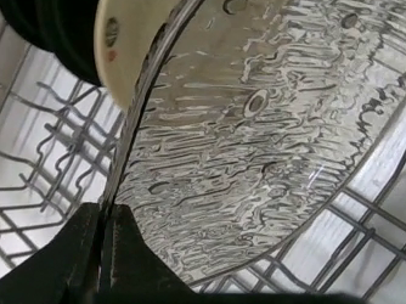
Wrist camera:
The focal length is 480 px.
### depth of the spot at pixel <316, 77>
Tell me briefly.
The camera is 7.3 inches from the spot at pixel <316, 77>.

### depth of the spot at pixel <55, 226>
Tell me briefly.
The camera is 17.0 inches from the spot at pixel <55, 226>.

### depth of the spot at pixel <244, 228>
Tell me briefly.
The camera is 8.3 inches from the spot at pixel <244, 228>.

### depth of the spot at pixel <258, 125>
Tell me briefly.
The camera is 7.2 inches from the spot at pixel <258, 125>.

### depth of the spot at pixel <338, 30>
Tell me briefly.
The camera is 6.8 inches from the spot at pixel <338, 30>.

### depth of the spot at pixel <314, 267>
Tell me briefly.
The camera is 13.4 inches from the spot at pixel <314, 267>.

